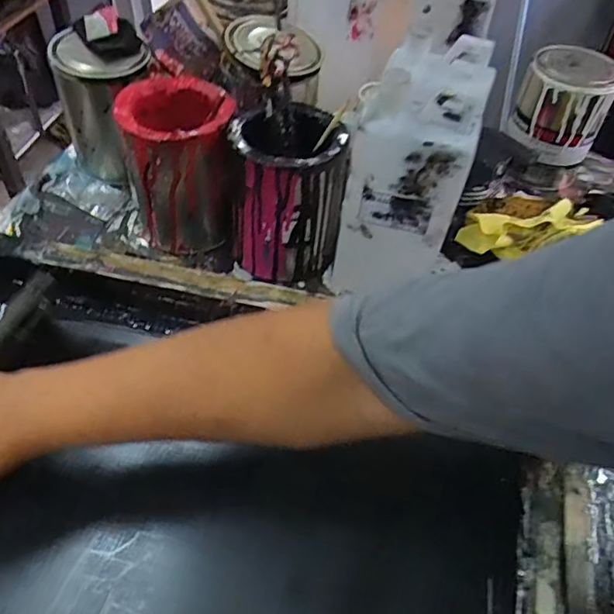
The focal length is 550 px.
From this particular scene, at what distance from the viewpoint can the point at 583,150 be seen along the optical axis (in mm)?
709

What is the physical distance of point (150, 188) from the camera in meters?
0.527

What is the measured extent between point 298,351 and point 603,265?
0.163 metres

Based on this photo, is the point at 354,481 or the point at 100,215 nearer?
the point at 354,481

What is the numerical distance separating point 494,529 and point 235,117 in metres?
0.435

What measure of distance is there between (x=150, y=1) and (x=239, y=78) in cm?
200.5

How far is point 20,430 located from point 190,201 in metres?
0.281

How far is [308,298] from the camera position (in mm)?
482

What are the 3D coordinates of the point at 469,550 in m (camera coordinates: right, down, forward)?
(0.136, 0.203, 0.459)

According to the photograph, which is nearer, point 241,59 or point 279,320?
point 279,320

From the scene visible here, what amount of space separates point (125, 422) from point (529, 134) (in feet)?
2.017

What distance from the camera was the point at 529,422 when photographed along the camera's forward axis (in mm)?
276

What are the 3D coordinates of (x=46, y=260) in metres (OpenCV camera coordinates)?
(-0.249, -0.044, 0.525)

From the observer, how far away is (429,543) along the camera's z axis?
46.1 cm

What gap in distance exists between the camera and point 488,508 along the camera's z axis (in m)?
0.472

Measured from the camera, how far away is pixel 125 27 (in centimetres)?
62.6

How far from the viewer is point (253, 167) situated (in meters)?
0.485

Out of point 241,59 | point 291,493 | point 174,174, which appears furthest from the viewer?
point 241,59

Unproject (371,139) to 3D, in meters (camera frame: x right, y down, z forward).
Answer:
(0.051, -0.132, 0.434)

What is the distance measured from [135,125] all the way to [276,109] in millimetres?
131

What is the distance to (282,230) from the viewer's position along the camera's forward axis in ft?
1.722

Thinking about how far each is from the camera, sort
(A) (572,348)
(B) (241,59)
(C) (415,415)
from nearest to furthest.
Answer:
(A) (572,348) < (C) (415,415) < (B) (241,59)
